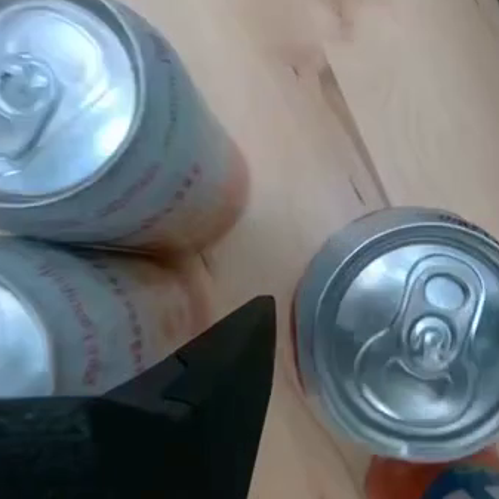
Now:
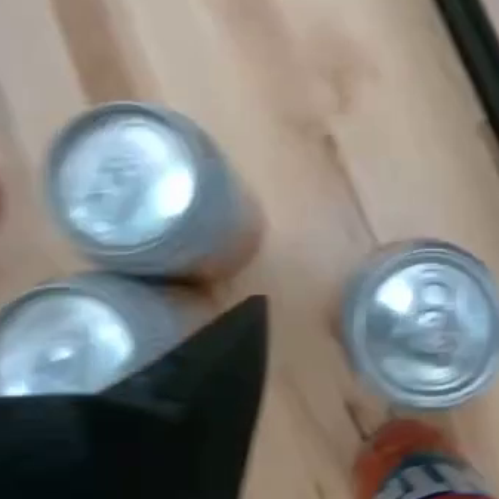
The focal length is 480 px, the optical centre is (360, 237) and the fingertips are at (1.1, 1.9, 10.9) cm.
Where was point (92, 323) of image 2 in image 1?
out of view
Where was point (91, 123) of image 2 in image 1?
out of view
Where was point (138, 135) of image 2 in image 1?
[50, 25]
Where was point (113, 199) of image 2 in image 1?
[8, 122]
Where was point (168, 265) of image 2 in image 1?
[102, 228]
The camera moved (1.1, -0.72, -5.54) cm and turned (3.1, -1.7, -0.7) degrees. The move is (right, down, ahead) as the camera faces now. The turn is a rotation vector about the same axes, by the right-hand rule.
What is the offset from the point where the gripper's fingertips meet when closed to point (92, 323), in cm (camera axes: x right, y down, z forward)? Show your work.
In image 1: out of view, so can't triangulate
Depth by eye: about 15.9 cm
Right of the camera = (x - centre x) * depth / focal length = (92 - 360) * 15.9 / 480 = -8.9 cm
Down from the camera = (y - centre y) * depth / focal length = (323 - 237) * 15.9 / 480 = 2.8 cm
From the fingertips = (right, down, depth) - fingertips = (-8.9, 2.8, 15.9) - (1.1, 1.9, 10.9) = (-10.0, 0.9, 5.0) cm
Between the fingers? no
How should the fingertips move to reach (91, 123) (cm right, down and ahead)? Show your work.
In image 1: out of view, so can't triangulate
Depth by eye: about 16.8 cm
Right of the camera = (x - centre x) * depth / focal length = (91 - 360) * 16.8 / 480 = -9.4 cm
Down from the camera = (y - centre y) * depth / focal length = (123 - 237) * 16.8 / 480 = -4.0 cm
From the fingertips = (right, down, depth) - fingertips = (-9.4, -4.0, 16.8) - (1.1, 1.9, 10.9) = (-10.5, -5.9, 5.9) cm
Between the fingers? no
